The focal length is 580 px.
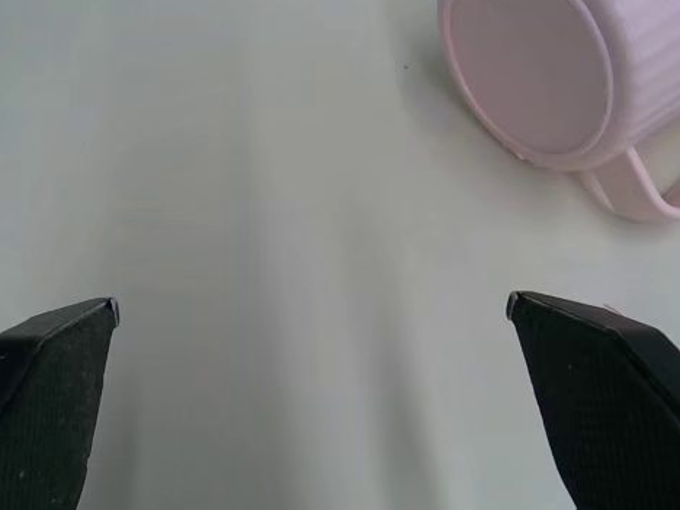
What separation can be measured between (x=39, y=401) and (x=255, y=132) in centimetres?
16.5

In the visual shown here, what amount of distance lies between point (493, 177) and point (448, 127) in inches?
1.07

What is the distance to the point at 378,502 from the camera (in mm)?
166

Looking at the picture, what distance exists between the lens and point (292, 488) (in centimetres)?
16.6

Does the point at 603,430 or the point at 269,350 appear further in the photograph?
the point at 269,350

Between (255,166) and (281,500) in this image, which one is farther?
(255,166)

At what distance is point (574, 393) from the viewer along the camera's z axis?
0.084 meters

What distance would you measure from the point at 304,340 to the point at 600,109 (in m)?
0.109

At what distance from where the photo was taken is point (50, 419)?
0.229 feet

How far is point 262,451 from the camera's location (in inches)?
6.69

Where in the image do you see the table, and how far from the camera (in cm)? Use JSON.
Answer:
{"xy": [417, 256], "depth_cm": 20.1}

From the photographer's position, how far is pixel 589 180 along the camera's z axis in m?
0.209

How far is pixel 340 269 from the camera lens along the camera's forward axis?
7.78 inches

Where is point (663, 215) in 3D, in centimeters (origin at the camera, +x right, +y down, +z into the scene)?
(9.9, -1.2, 18.5)

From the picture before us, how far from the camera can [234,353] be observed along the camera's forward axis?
0.183 metres

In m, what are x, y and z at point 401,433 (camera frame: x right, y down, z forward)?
(0.018, 0.054, 0.175)

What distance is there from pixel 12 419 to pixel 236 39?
208mm
